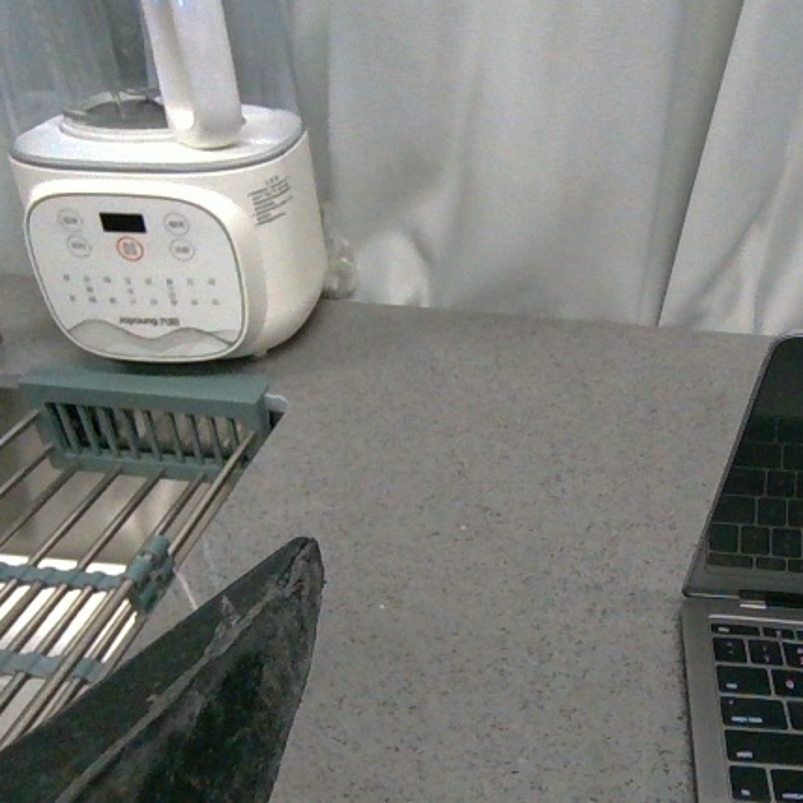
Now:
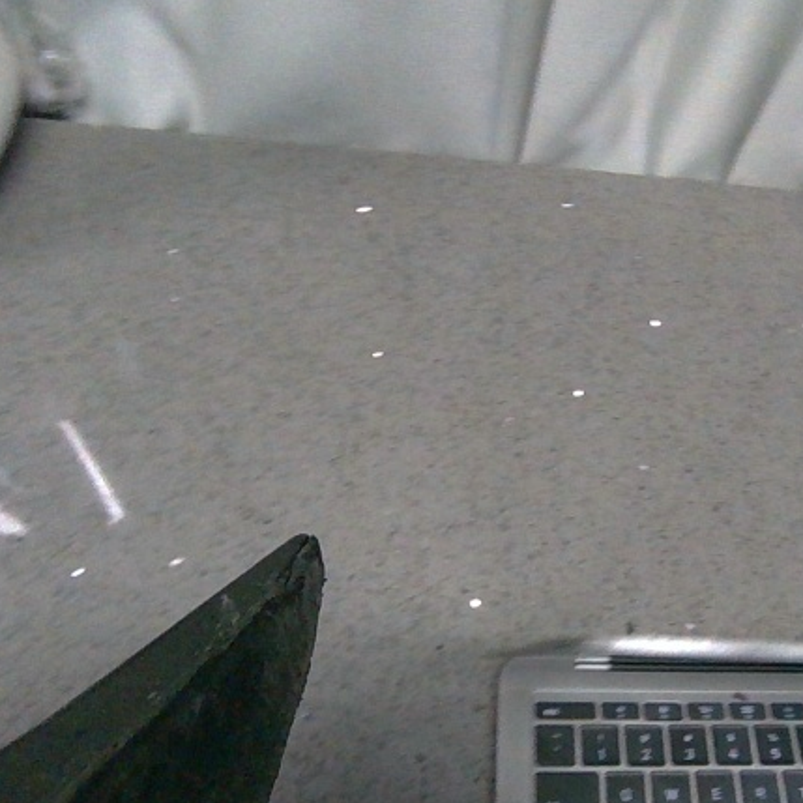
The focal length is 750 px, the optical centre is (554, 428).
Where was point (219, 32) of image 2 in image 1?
[457, 239]
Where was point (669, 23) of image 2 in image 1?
[767, 224]
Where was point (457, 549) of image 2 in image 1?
[639, 537]
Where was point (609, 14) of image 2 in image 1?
[725, 216]
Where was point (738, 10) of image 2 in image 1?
out of view
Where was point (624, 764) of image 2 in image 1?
[786, 665]
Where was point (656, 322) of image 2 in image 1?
hidden
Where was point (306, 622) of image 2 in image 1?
on the gripper
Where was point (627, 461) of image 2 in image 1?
hidden
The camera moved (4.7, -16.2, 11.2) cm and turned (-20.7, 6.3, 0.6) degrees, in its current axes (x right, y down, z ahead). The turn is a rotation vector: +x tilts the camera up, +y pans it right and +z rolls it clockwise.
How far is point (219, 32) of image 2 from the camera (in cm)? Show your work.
In image 1: (457, 239)
Lens distortion: small
Without the rotation = (457, 239) rotated by (20.7, -6.3, -0.6) degrees = (340, -102)
Disparity in y = -102 - 32 = -134 px
Pixels from centre = -102 - 428 = -530 px
Depth = (focal length * move down - pixels from centre * move ahead) / disparity = (750 * (-16.2) - (-530) * 11.2) / (-134) = (-12150 - (-5936)) / (-134) = -6214 / (-134) = 46.4 cm
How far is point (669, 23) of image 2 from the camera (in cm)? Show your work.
In image 1: (767, 224)
Lens distortion: small
Without the rotation = (767, 224) rotated by (20.7, -6.3, -0.6) degrees = (707, -106)
Disparity in y = -106 - 23 = -129 px
Pixels from centre = -106 - 428 = -534 px
Depth = (focal length * move down - pixels from centre * move ahead) / disparity = (750 * (-16.2) - (-534) * 11.2) / (-129) = (-12150 - (-5980.8)) / (-129) = -6169.2 / (-129) = 47.8 cm
